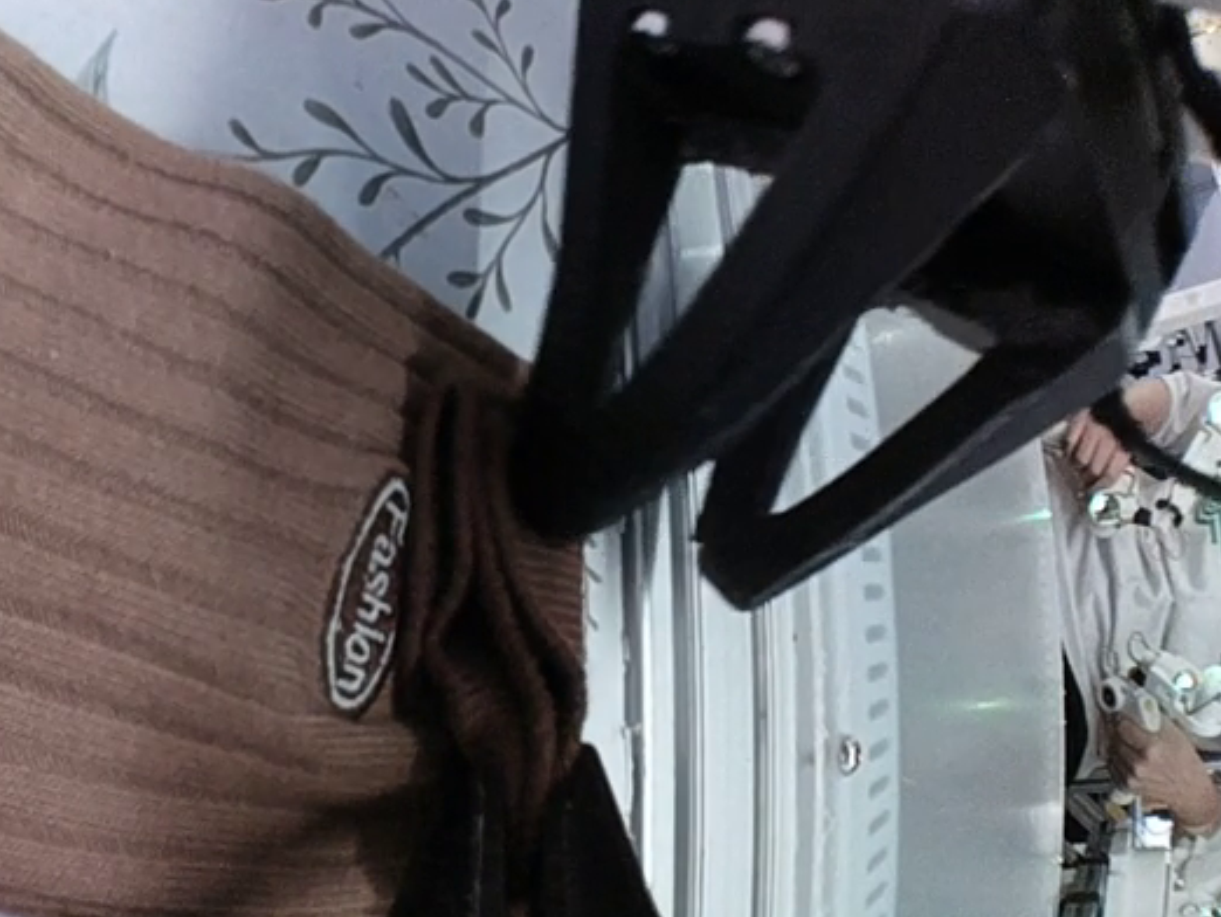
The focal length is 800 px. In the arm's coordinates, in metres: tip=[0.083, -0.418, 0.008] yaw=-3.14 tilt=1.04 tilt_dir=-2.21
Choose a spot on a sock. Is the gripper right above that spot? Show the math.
Sock: at (162, 571)
Where the gripper would land: (498, 770)
Gap right in the picture ~ -0.047 m
Gap up in the picture ~ 0.024 m
Picture right, in the arm's axes = (cos(yaw), sin(yaw)) = (cos(-3.14), sin(-3.14)) = (-1.000, -0.002)
Picture up, in the arm's axes = (-sin(yaw), cos(yaw)) = (0.002, -1.000)
Move = gap right * picture right + gap up * picture up = -0.047 * (-1.000, -0.002) + 0.024 * (0.002, -1.000) = (0.047, -0.024) m
Target = tip + move = (0.083, -0.418) + (0.047, -0.024) = (0.130, -0.442) m
Length of the move = sqrt(0.047**2 + (-0.024)**2) = 0.053 m
Lined up (within 0.02 m)? 0.053 >= 0.02, so no
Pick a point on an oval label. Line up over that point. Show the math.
Oval label: at (366, 595)
Where the gripper would land: (498, 770)
Gap right in the picture ~ -0.022 m
Gap up in the picture ~ 0.023 m
Picture right, in the arm's axes = (cos(yaw), sin(yaw)) = (cos(-3.14), sin(-3.14)) = (-1.000, -0.002)
Picture up, in the arm's axes = (-sin(yaw), cos(yaw)) = (0.002, -1.000)
Move = gap right * picture right + gap up * picture up = -0.022 * (-1.000, -0.002) + 0.023 * (0.002, -1.000) = (0.022, -0.023) m
Target = tip + move = (0.083, -0.418) + (0.022, -0.023) = (0.105, -0.441) m
Length of the move = sqrt(0.022**2 + (-0.023)**2) = 0.032 m
Lined up before the move (within 0.02 m)? 0.032 >= 0.02, so no
